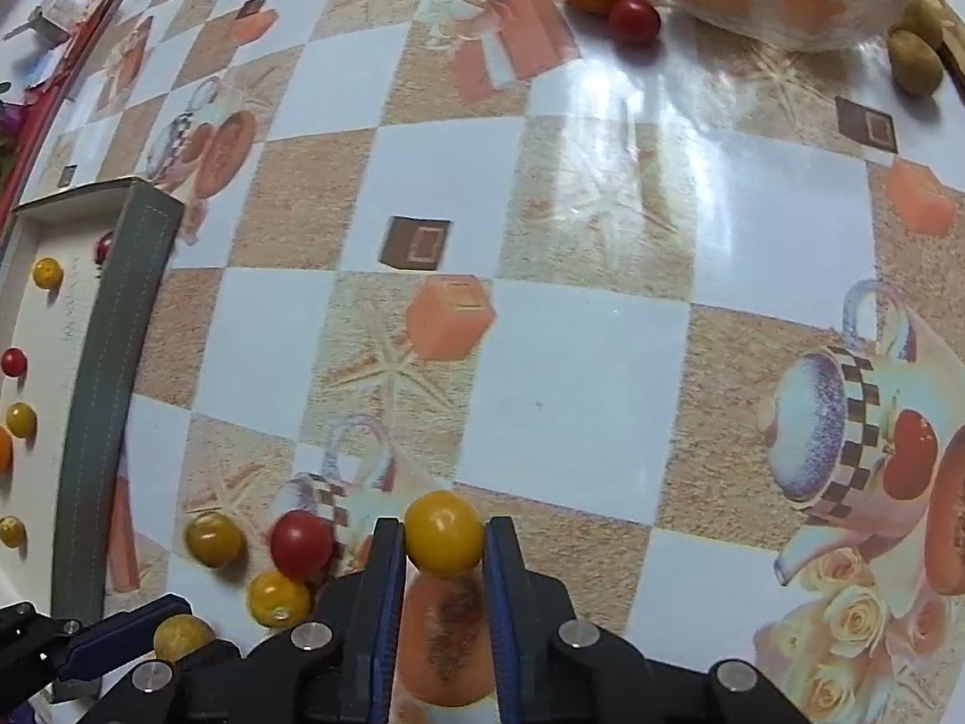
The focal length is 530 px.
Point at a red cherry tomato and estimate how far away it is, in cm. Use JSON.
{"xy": [299, 538], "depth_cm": 16.5}
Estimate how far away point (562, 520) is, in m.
0.150
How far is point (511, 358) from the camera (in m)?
0.162
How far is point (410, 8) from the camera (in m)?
0.202
